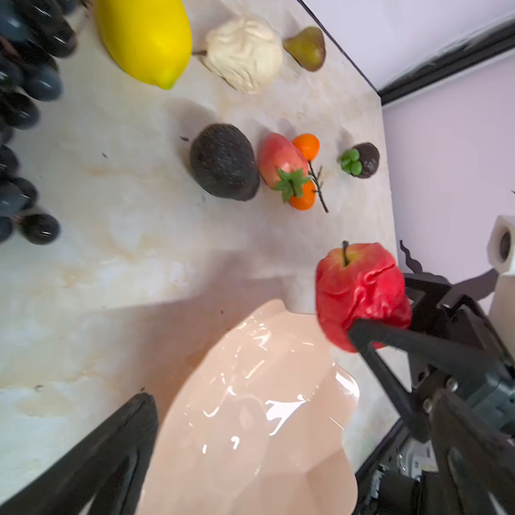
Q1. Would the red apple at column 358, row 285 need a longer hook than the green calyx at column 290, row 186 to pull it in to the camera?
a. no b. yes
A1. a

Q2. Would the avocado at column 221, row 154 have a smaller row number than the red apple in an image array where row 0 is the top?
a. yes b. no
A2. a

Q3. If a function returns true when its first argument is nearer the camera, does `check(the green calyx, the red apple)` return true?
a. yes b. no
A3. b

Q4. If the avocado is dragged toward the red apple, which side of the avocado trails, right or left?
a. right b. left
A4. b

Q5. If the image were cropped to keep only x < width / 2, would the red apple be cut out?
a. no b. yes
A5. b

